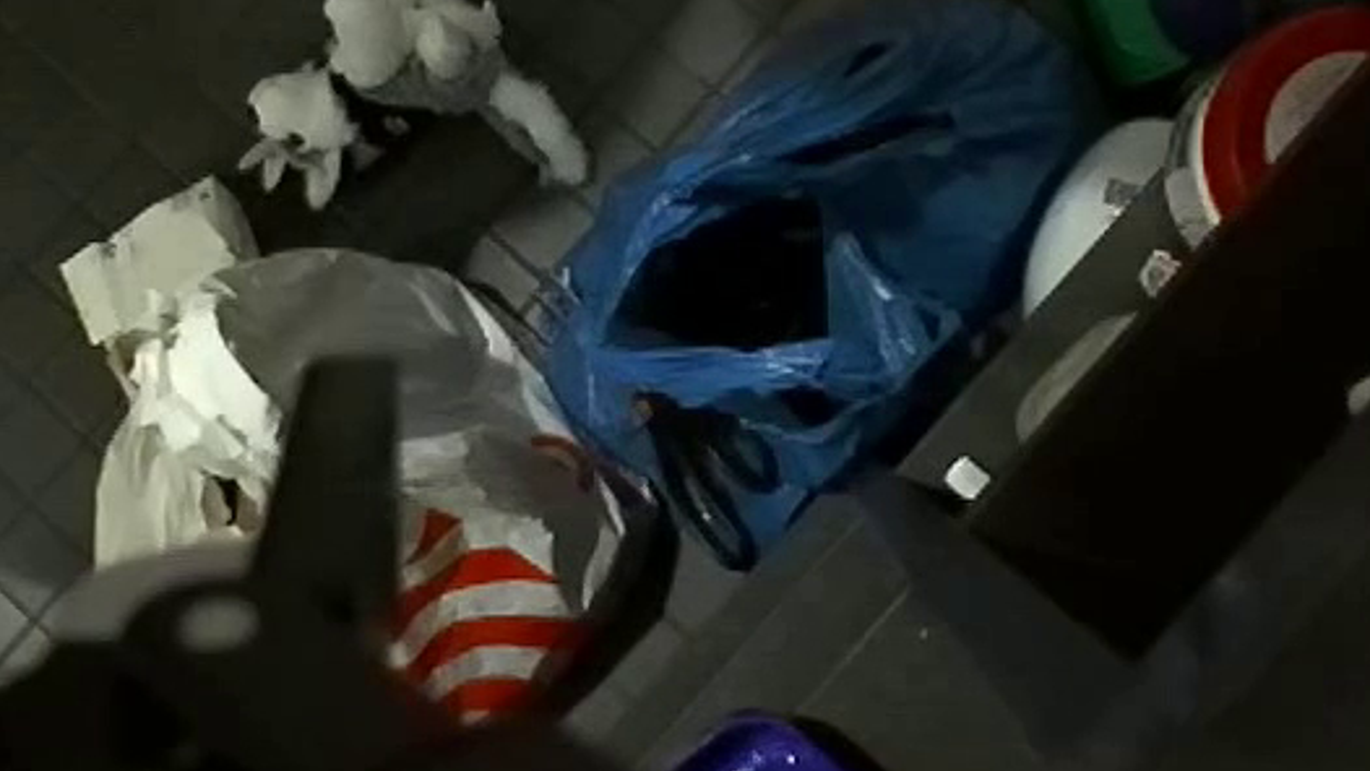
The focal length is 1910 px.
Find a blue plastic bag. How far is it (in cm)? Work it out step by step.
Position in the image: (798, 256)
Edges: (609, 451), (1035, 26)
Apparent size = sqrt((1035 - 609)**2 + (451 - 26)**2) = 602 px
True size ~ 32.8 cm
Distance = focal length * true size / apparent size = 1910 * 32.8 / 602 = 104.1 cm
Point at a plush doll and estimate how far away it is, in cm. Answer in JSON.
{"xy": [405, 66], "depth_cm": 111.6}
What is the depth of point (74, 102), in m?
1.198
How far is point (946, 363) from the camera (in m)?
0.966
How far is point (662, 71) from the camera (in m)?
1.168
